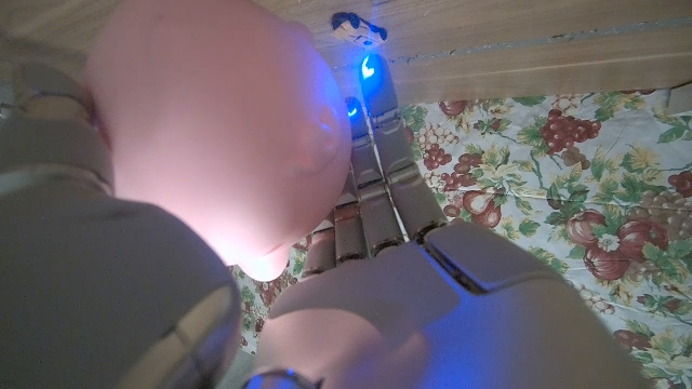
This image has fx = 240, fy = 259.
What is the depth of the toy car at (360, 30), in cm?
27.7
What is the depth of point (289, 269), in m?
0.830
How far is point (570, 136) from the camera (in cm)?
48.4
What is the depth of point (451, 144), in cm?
57.4
